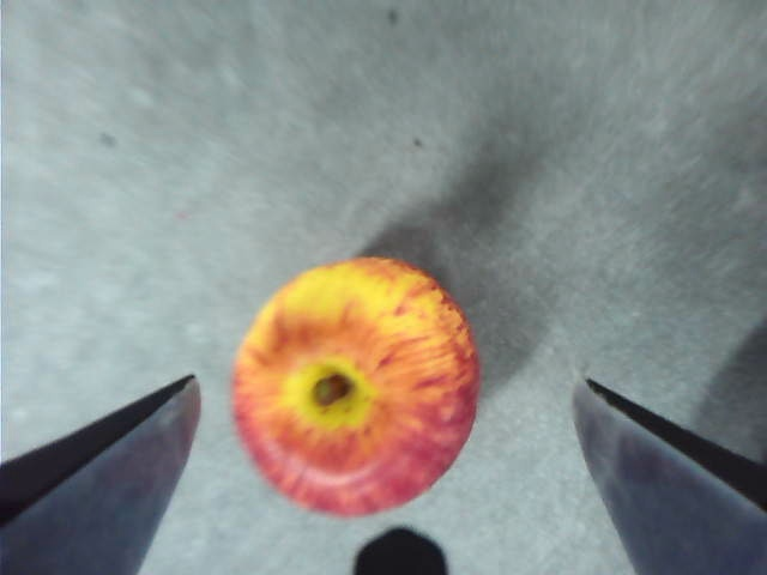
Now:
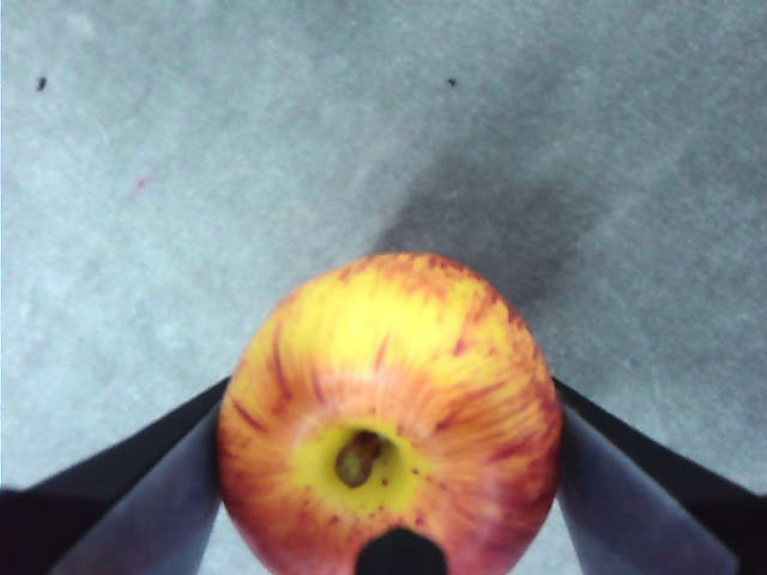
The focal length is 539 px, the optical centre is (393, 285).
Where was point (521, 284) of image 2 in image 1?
[470, 291]
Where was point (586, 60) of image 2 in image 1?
[513, 128]
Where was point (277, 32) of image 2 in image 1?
[289, 105]
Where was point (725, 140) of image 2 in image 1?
[614, 184]
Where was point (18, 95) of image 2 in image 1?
[88, 148]
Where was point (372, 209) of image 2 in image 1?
[357, 234]
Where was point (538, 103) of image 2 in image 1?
[480, 157]
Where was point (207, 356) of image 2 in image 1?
[226, 350]
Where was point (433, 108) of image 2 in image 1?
[403, 160]
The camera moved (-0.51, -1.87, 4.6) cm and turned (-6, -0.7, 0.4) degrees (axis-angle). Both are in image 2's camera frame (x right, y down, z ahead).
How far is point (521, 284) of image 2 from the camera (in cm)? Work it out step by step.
In image 1: (470, 291)
Lens distortion: small
Without the rotation = (470, 291) rotated by (6, 0.7, -0.4) degrees = (477, 234)
Disparity in y = 234 - 284 = -50 px
Pixels from centre = 234 - 285 = -51 px
Depth = (focal length · move down - pixels from centre · move ahead) / disparity = (539 · (-1.87) - (-51) · 4.6) / (-50) = (-1007.93 - (-234.6)) / (-50) = -773.33 / (-50) = 15.5 cm
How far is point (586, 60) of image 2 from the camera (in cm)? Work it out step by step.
In image 1: (513, 128)
Lens distortion: small
Without the rotation = (513, 128) rotated by (6, 0.7, -0.4) degrees = (523, 63)
Disparity in x = 523 - 586 = -63 px
Pixels from centre = 523 - 393 = 130 px
Depth = (focal length · move right - pixels from centre · move ahead) / disparity = (539 · (-0.51) - 130 · 4.6) / (-63) = (-274.89 - 598) / (-63) = -872.89 / (-63) = 13.9 cm
